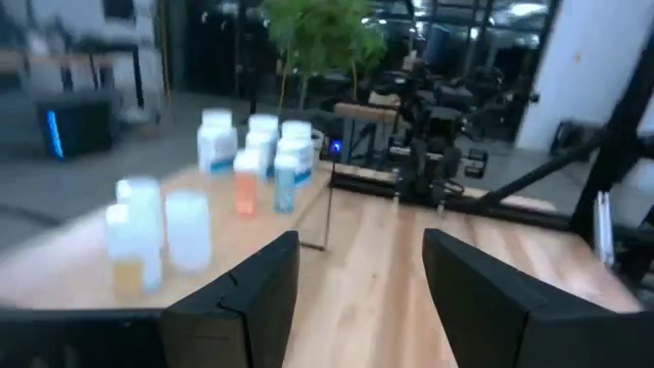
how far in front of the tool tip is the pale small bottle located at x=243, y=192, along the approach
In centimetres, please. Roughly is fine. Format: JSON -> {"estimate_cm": 27}
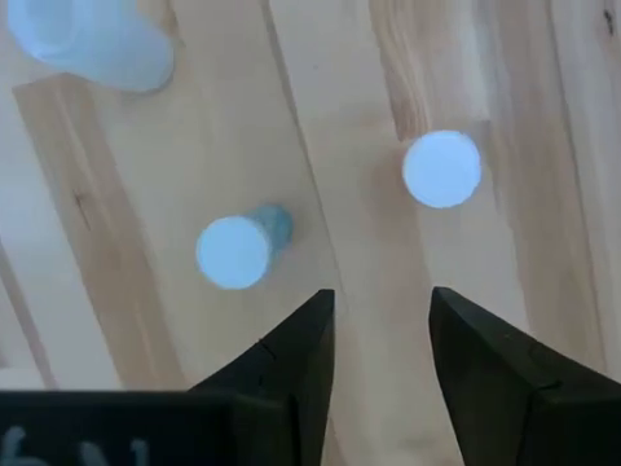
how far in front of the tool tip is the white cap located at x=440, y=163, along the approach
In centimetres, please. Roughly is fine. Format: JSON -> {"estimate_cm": 5}
